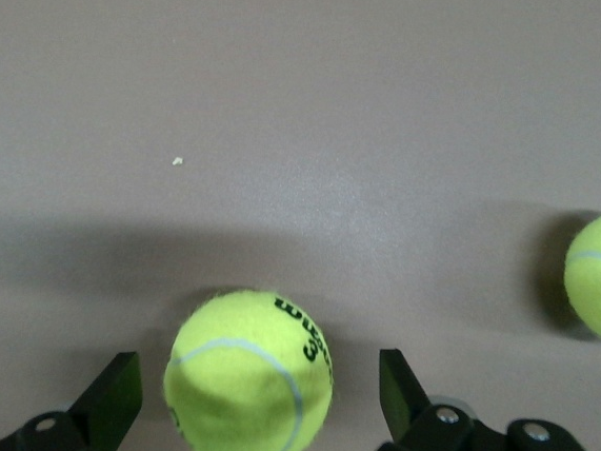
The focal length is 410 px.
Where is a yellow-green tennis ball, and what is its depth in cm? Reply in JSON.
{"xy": [593, 277], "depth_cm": 17.6}
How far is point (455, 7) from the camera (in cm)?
21.7
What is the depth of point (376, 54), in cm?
21.2
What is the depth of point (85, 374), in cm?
19.1
